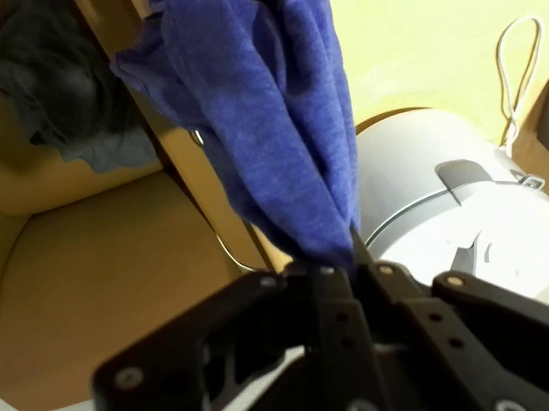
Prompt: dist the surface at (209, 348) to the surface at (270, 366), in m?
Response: Straight-line distance, the surface at (209, 348) to the surface at (270, 366): 0.033 m.

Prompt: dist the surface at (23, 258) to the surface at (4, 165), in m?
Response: Straight-line distance, the surface at (23, 258) to the surface at (4, 165): 0.228 m.

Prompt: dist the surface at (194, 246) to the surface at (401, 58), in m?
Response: Straight-line distance, the surface at (194, 246) to the surface at (401, 58): 0.532 m.

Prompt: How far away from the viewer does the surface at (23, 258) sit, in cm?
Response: From the viewpoint of this photo, the surface at (23, 258) is 98.7 cm away.

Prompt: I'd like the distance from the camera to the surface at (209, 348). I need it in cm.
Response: The surface at (209, 348) sits 9.5 cm from the camera.

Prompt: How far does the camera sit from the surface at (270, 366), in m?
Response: The range from the camera to the surface at (270, 366) is 0.121 m.

